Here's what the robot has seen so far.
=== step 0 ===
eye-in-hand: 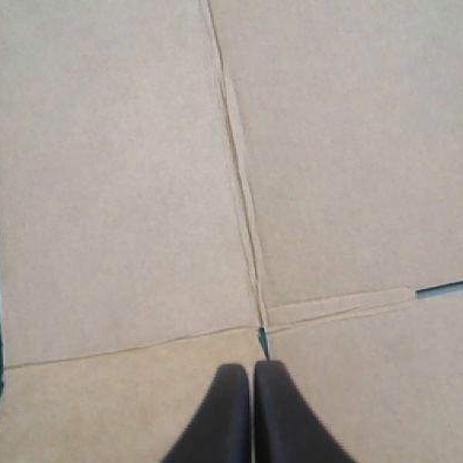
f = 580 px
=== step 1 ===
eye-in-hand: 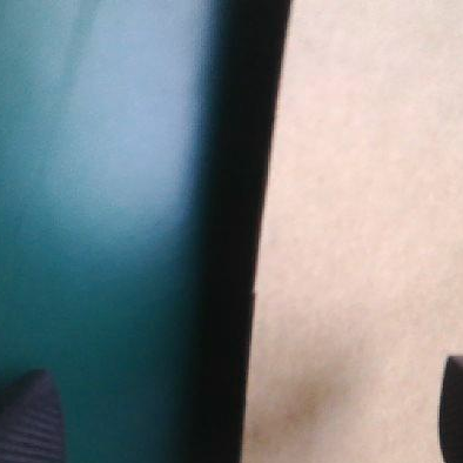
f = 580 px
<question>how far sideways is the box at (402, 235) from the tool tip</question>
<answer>right: 0.036 m</answer>
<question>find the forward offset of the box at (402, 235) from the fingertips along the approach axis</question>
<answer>0.030 m</answer>
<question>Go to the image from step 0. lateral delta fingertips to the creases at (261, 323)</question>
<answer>right: 0.005 m</answer>
